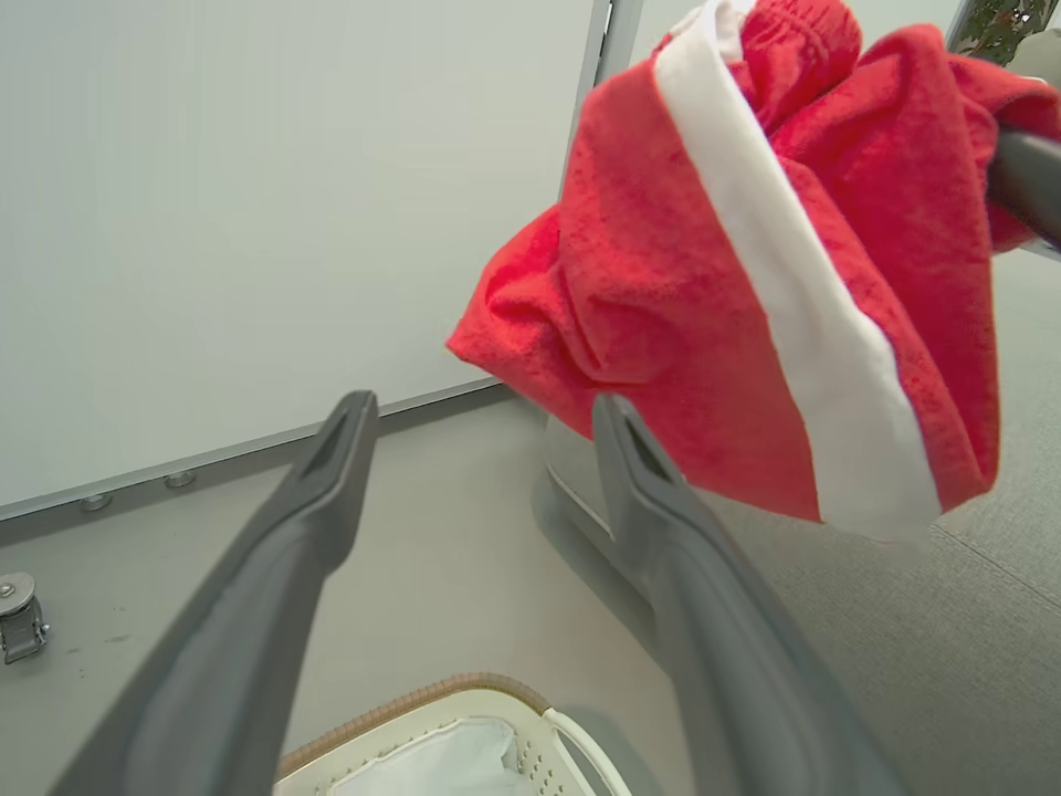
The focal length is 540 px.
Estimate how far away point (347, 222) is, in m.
0.636
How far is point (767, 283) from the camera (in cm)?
14.0
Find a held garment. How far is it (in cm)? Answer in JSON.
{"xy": [755, 275], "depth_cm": 14.0}
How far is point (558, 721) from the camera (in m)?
0.389
